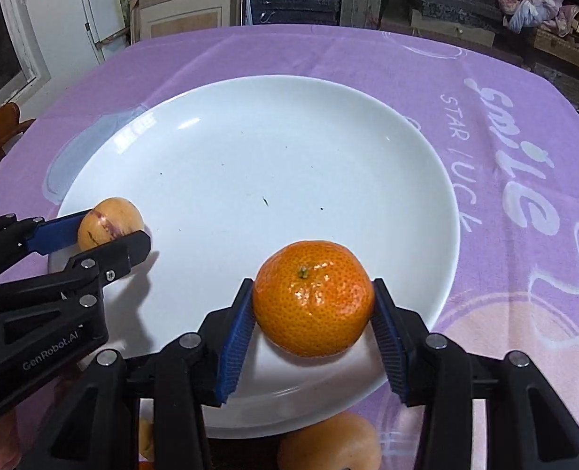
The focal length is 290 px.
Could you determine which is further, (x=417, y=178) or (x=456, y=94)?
(x=456, y=94)

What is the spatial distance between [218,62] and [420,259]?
368mm

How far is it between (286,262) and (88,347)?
82 millimetres

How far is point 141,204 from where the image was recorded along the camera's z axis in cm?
19.2

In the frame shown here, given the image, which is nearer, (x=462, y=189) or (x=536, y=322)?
(x=536, y=322)

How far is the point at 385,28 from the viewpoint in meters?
0.88

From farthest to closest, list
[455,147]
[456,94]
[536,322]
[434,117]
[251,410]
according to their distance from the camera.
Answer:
[456,94] → [434,117] → [455,147] → [536,322] → [251,410]

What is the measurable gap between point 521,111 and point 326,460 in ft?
1.32

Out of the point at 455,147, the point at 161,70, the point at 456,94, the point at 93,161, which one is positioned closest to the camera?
the point at 93,161

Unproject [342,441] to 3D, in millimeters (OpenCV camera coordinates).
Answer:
(17, 75, 84)

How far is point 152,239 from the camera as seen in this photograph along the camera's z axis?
175 millimetres

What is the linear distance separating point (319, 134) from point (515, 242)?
168 mm

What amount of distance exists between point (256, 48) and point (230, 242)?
34.0 cm

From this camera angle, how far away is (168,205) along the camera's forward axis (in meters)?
0.19

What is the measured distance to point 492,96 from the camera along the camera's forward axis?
0.27 meters

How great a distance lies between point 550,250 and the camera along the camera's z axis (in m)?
0.15

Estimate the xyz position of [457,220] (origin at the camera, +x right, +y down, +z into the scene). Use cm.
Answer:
(8.5, -0.6, 12.8)

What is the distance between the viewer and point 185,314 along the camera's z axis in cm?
14.5

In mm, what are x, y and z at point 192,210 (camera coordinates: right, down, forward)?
(-65, -15, 185)

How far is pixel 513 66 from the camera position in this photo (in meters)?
0.34

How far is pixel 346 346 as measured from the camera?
0.334 feet

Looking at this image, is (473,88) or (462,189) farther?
(473,88)

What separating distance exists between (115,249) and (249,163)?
0.382 ft
